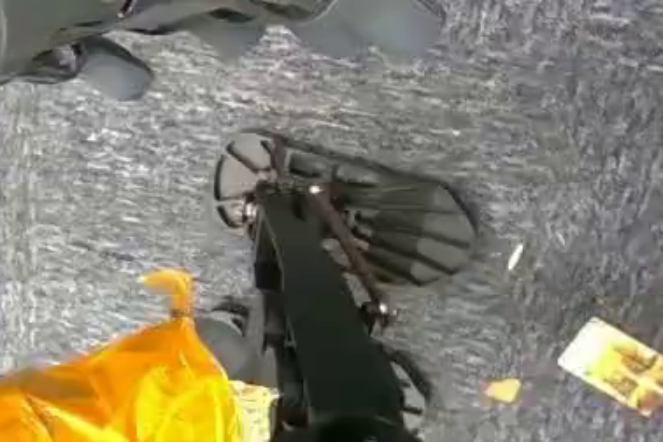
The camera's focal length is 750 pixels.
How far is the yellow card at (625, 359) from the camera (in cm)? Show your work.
Actual size ~ 5.5 cm
Edge pixels: (606, 394), (637, 339)
Size in pixels = sqrt((637 - 606)**2 + (394 - 339)**2) = 63 px
Depth = focal length * actual size / size in pixels = 750 * 5.5 / 63 = 65.5 cm
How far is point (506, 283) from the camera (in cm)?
64.5
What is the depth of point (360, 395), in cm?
35.2
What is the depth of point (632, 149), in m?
0.575
